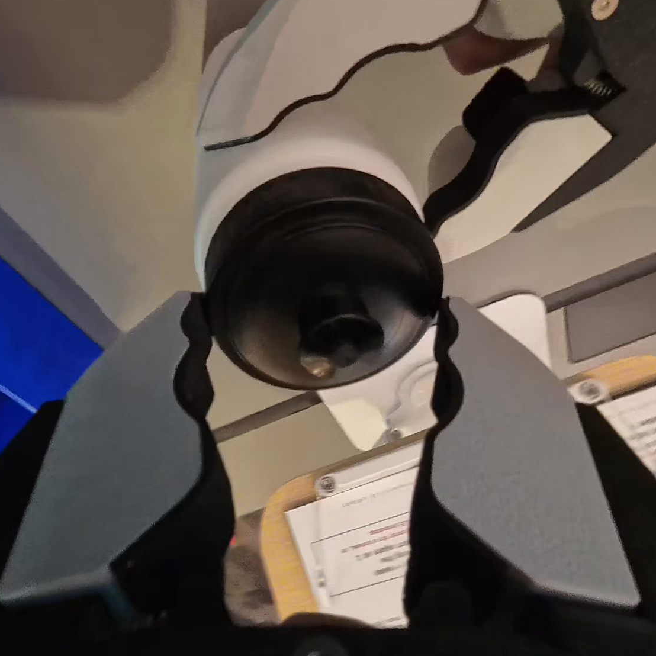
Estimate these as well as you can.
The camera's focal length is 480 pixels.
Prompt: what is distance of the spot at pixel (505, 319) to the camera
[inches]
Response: about 17.4 inches

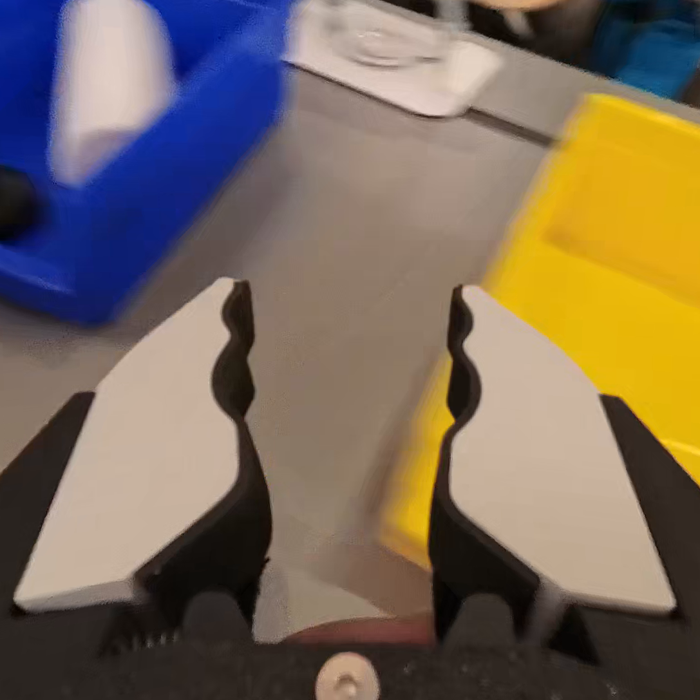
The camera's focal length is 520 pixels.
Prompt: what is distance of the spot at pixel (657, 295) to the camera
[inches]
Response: about 14.6 inches

